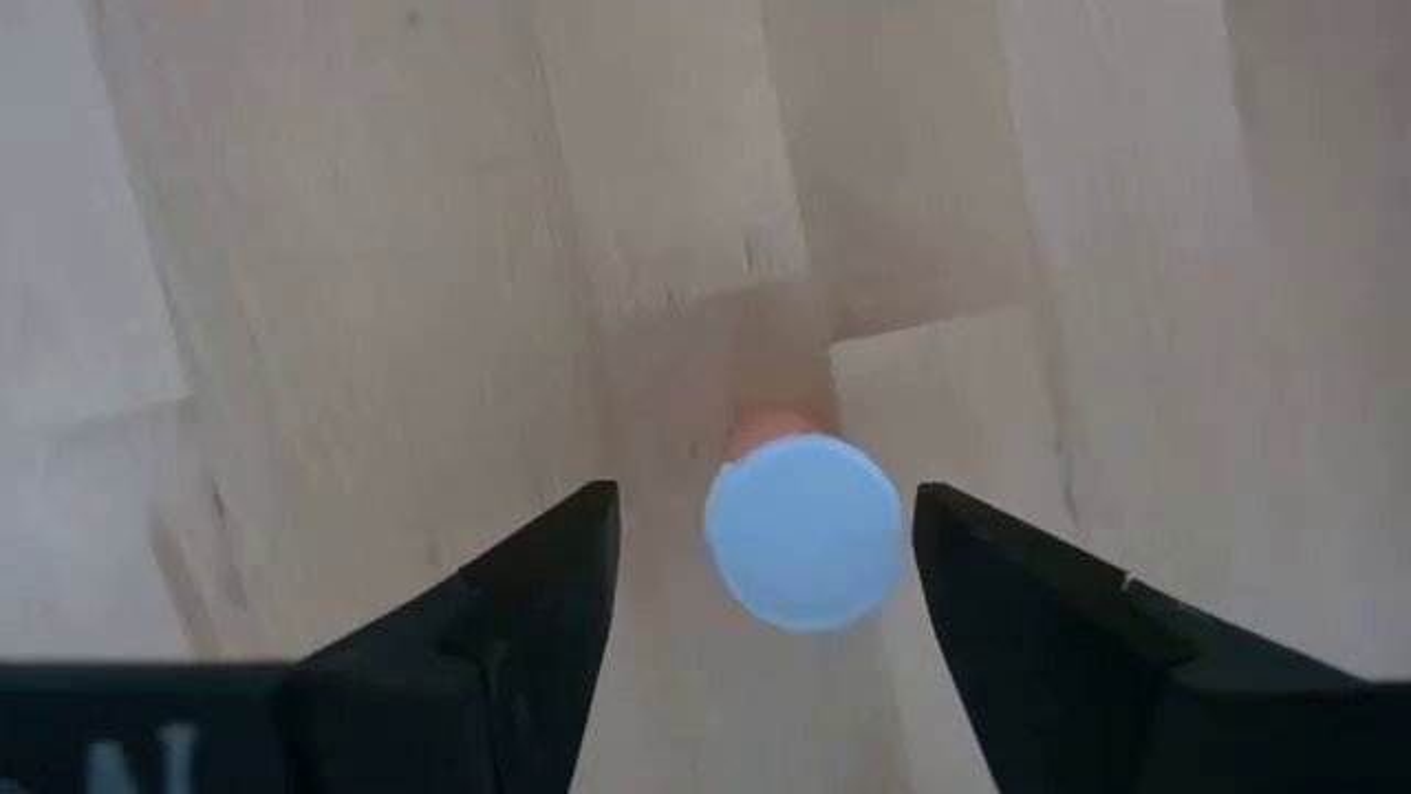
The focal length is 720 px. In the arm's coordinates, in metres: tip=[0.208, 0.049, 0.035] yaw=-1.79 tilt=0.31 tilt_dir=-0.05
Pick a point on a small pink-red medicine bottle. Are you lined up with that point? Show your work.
Small pink-red medicine bottle: pixel (805, 530)
Spot straight below the gripper: (774, 518)
Error right in the image ~ 0.004 m
Error up in the image ~ 0.002 m
Image right, in the arm's axes = (cos(yaw), sin(yaw)) = (cos(-1.79), sin(-1.79)) = (-0.217, -0.976)
Image up, in the arm's axes = (-sin(yaw), cos(yaw)) = (0.976, -0.217)
Move = error right * image right + error up * image up = 0.004 * (-0.217, -0.976) + 0.002 * (0.976, -0.217) = (0.001, -0.004) m
Target = tip + move = (0.208, 0.049) + (0.001, -0.004) = (0.209, 0.045) m
Distance to move = sqrt(0.001**2 + (-0.004)**2) = 0.004 m
Lined up (within 0.02 m)? 0.004 < 0.02, so yes
